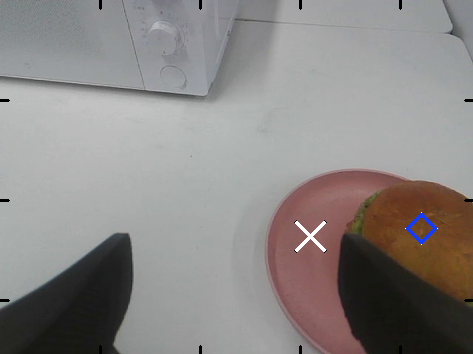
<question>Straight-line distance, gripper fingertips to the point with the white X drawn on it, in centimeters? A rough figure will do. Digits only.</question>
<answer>28</answer>
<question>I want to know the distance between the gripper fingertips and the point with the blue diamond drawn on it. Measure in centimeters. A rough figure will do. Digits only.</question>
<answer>22</answer>
